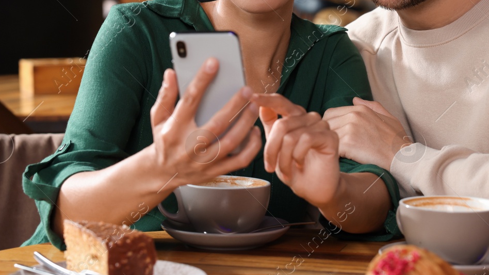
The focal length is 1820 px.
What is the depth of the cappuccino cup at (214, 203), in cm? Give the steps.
Endpoints: (157, 206), (268, 205)
True span ≈ 12.5 cm
Span in the image = sqrt((268 - 157)^2 + (206 - 205)^2) = 111 px
Depth = focal length * true span / span in the image = 1820 * 12.5 / 111 = 205.0 cm
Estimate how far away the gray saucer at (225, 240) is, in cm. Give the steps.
Endpoints: (166, 231), (289, 227)
True span ≈ 13.9 cm
Span in the image = sqrt((289 - 166)^2 + (231 - 227)^2) = 123 px
Depth = focal length * true span / span in the image = 1820 * 13.9 / 123 = 205.7 cm
